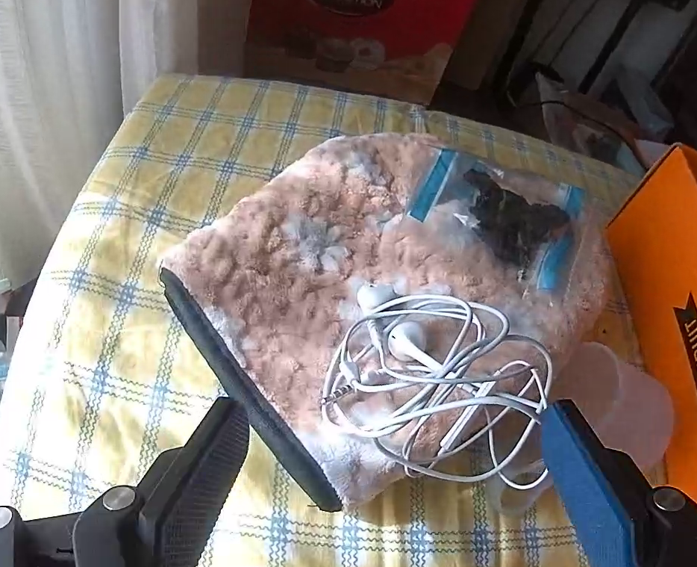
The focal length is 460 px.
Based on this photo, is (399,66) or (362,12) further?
(399,66)

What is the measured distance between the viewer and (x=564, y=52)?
0.918m

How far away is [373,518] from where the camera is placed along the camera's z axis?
0.174m

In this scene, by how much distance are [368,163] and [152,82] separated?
0.191 meters

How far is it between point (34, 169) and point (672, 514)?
0.460 m

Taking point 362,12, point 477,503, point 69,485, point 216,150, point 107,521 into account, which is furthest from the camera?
point 362,12

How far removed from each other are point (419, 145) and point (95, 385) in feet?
0.692

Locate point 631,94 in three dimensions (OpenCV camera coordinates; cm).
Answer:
(64.6, -44.4, 85.9)

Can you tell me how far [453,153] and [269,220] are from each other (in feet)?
0.332

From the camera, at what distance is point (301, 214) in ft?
0.705

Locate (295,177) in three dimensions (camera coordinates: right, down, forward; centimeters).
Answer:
(-2.7, -5.3, 22.5)

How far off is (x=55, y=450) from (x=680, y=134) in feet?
3.626

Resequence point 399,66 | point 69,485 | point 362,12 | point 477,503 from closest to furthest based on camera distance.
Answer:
point 69,485, point 477,503, point 362,12, point 399,66

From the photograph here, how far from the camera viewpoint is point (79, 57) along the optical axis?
0.305 metres

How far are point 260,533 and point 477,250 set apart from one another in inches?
6.38

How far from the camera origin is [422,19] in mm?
535

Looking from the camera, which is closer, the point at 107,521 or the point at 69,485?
the point at 107,521

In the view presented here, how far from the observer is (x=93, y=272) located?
0.210 meters

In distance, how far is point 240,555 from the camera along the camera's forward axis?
6.13 inches

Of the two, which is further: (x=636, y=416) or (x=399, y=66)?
(x=399, y=66)

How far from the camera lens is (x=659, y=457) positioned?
0.168m

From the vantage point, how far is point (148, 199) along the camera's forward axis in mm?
240

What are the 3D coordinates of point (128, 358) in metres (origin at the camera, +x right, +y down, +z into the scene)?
(-0.101, 0.034, 0.193)
